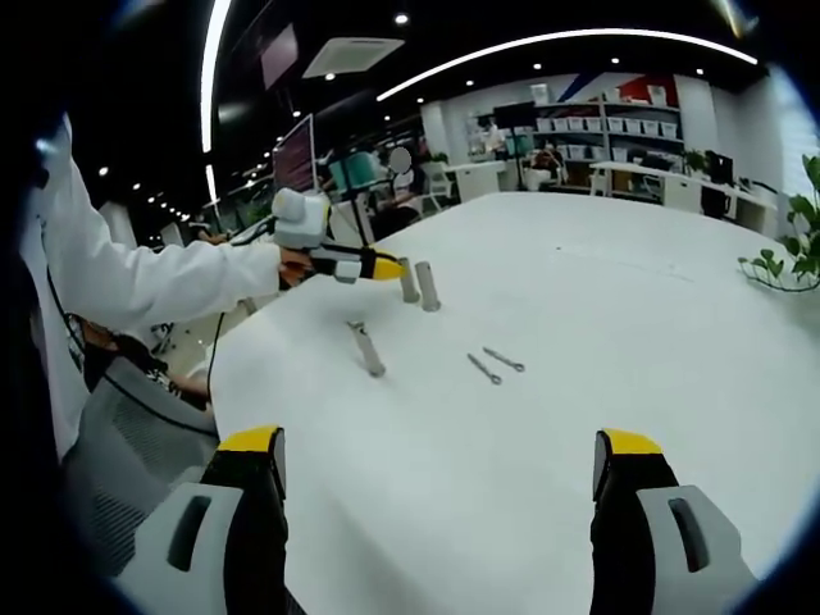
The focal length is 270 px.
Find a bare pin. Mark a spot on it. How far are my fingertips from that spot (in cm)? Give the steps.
Where the fingertips would meet: pixel (435, 438), depth ≈ 12.5 cm
Bare pin: pixel (427, 285), depth ≈ 35.0 cm
Forward = object depth - fingertip depth = 35.0 - 12.5 = 22.5 cm
Right of the fingertips ≈ -0.4 cm
Down from the fingertips ≈ -9.9 cm
Total distance = √(forward² + right² + down²) = √(22.5² + (-0.4)² + (-9.9)²) = 24.6 cm
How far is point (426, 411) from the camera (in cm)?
22.7
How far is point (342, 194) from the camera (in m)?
1.846
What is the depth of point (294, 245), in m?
0.305
